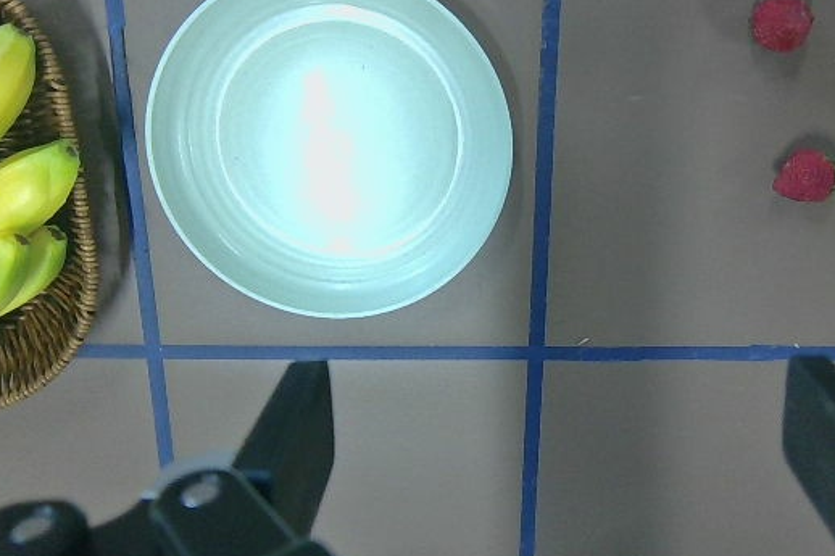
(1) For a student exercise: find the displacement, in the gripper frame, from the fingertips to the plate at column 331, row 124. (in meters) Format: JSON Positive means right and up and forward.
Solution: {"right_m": -0.113, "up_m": 0.020, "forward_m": 0.269}
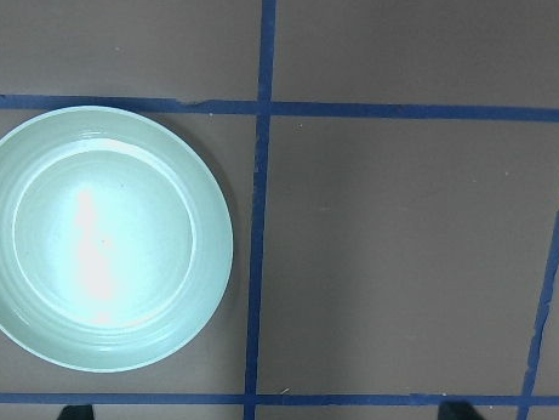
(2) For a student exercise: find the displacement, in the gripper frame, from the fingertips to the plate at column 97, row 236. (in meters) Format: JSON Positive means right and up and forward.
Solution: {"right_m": -0.113, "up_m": 0.013, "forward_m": 0.275}
